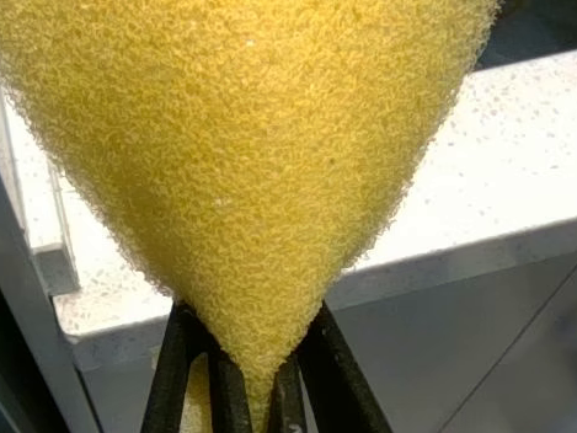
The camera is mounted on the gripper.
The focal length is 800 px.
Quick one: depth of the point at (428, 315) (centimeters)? Approximately 48.1 centimeters.
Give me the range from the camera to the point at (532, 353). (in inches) Looks like 23.8 inches.
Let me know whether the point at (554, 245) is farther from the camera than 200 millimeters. yes
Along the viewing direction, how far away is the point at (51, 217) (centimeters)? Looks like 28.6 centimeters.
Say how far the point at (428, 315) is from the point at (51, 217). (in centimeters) 26.4 centimeters
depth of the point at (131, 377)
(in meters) The camera is 0.411 meters from the point at (131, 377).
